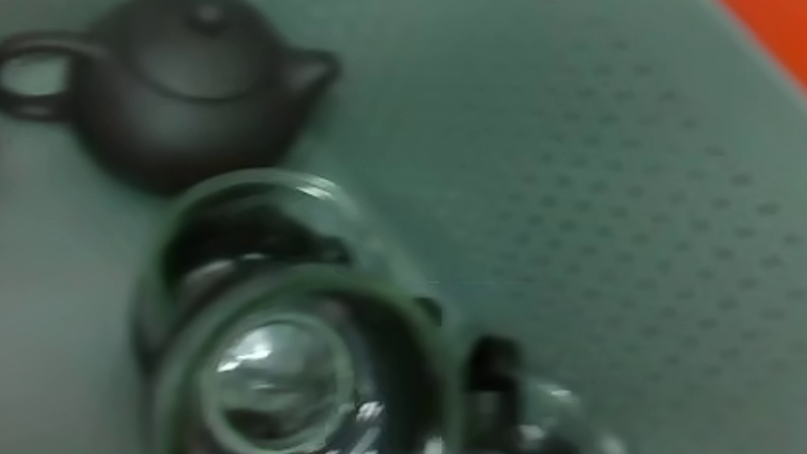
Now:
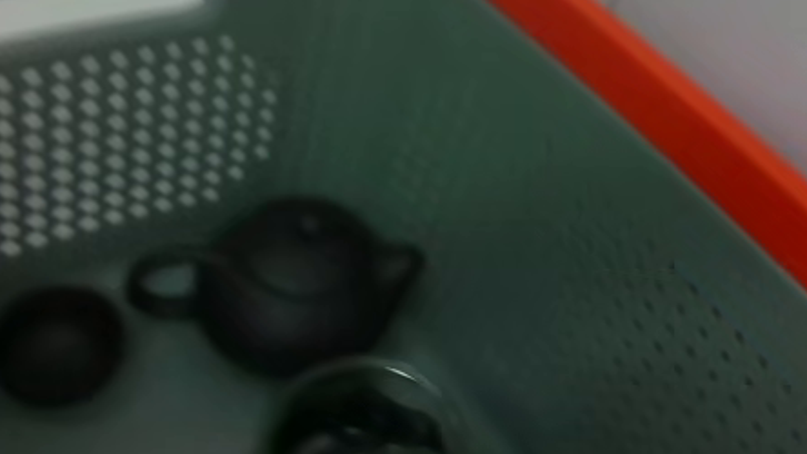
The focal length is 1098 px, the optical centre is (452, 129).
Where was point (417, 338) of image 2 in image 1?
[326, 157]
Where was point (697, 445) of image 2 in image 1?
[652, 274]
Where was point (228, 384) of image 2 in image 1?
[106, 197]
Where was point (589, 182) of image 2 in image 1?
out of view
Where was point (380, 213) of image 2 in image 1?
[290, 11]
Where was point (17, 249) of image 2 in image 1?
out of view
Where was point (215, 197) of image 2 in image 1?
out of view
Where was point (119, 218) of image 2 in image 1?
out of view
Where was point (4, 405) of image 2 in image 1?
out of view
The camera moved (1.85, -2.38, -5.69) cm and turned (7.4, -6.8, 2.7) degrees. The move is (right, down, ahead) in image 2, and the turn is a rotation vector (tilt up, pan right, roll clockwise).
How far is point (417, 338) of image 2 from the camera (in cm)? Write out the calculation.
In image 1: (326, 157)
Lens distortion: small
Corrected for the turn = (326, 157) rotated by (-7.4, 6.8, -2.7) degrees = (461, 303)
Disparity in x = 461 - 417 = 44 px
Pixels from centre = 461 - 452 = 9 px
Depth = (focal length × move right - pixels from centre × move ahead) / disparity = (1098 × 1.85 - 9 × (-5.69)) / 44 = (2031.3 - (-51.21)) / 44 = 2082.51 / 44 = 47.3 cm
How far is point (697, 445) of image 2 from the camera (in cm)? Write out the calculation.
In image 1: (652, 274)
Lens distortion: small
Corrected for the turn = (652, 274) rotated by (-7.4, 6.8, -2.7) degrees = (808, 415)
Disparity in x = 808 - 697 = 111 px
Pixels from centre = 808 - 452 = 356 px
Depth = (focal length × move right - pixels from centre × move ahead) / disparity = (1098 × 1.85 - 356 × (-5.69)) / 111 = (2031.3 - (-2025.64)) / 111 = 4056.94 / 111 = 36.5 cm
